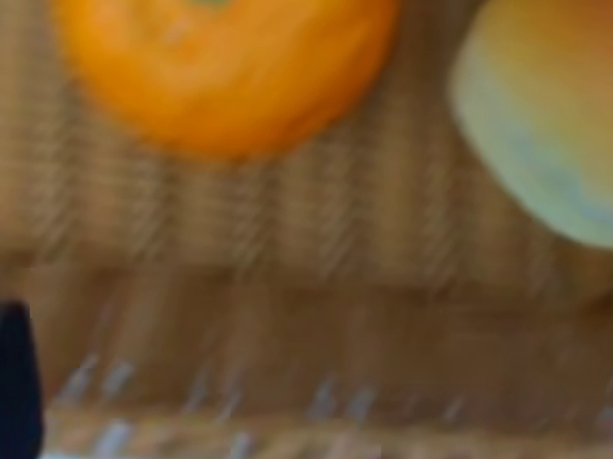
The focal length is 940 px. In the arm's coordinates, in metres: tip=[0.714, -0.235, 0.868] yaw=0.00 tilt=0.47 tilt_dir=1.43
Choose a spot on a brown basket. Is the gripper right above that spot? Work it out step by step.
Brown basket: pixel (347, 303)
Where the gripper would land: (364, 256)
Gap right in the picture ~ -0.004 m
Gap up in the picture ~ -0.010 m
Picture right, in the arm's axes = (cos(yaw), sin(yaw)) = (cos(0.00), sin(0.00)) = (1.000, 0.000)
Picture up, in the arm's axes = (-sin(yaw), cos(yaw)) = (0.000, 1.000)
Move = gap right * picture right + gap up * picture up = -0.004 * (1.000, 0.000) + (-0.010) * (0.000, 1.000) = (-0.004, -0.010) m
New position = tip + move = (0.714, -0.235) + (-0.004, -0.010) = (0.710, -0.245) m
Length of the move = sqrt((-0.004)**2 + (-0.010)**2) = 0.011 m
Lined up (within 0.02 m)? 0.011 < 0.02, so yes
